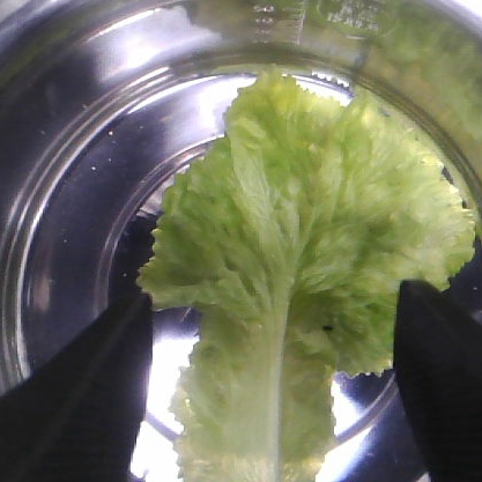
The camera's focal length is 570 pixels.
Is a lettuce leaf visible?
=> Yes
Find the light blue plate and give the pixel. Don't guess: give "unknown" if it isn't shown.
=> unknown
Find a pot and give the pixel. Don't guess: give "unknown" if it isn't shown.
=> x=31, y=101
